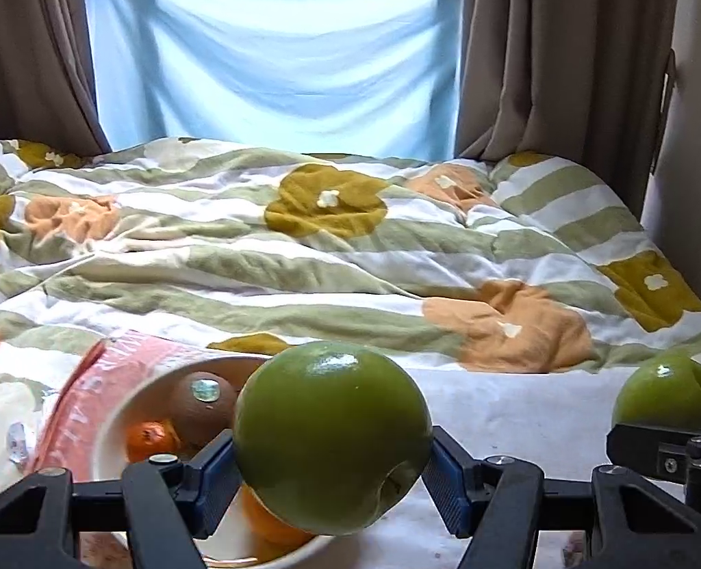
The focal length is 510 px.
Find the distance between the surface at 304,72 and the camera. 147.9 cm from the camera.
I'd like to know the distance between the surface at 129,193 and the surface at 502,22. About 101.7 cm, straight-line.
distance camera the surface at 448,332 76.7 cm.
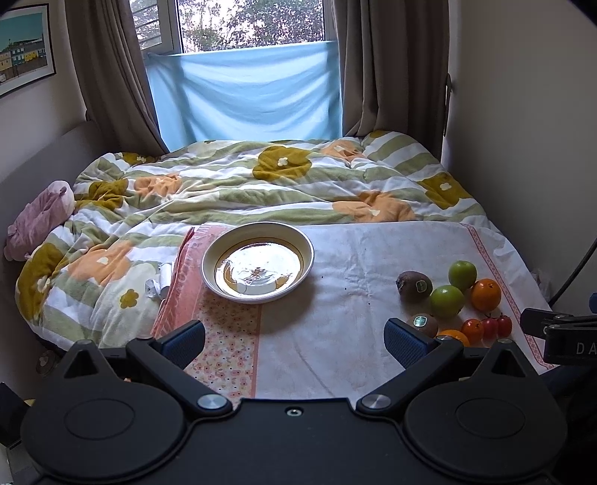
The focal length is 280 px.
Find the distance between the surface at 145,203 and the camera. 105.9 cm from the camera.
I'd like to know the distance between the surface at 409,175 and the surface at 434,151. About 52.2 cm, straight-line.
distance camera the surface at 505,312 38.8 cm.
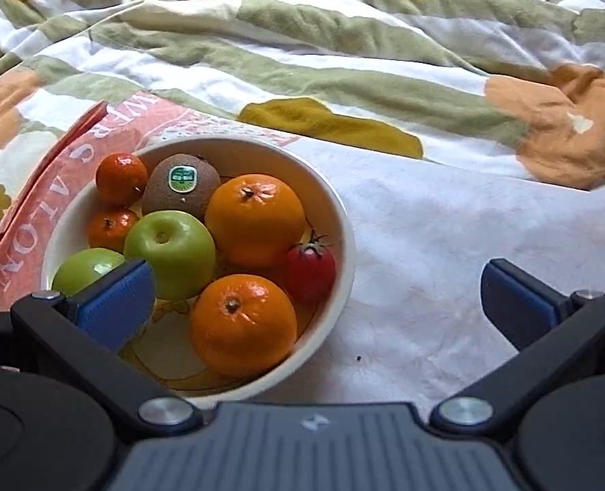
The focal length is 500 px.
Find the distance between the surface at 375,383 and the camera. 29.2 cm from the camera.
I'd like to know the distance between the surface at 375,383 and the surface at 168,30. About 74.9 cm, straight-line.
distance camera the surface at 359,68 71.4 cm.
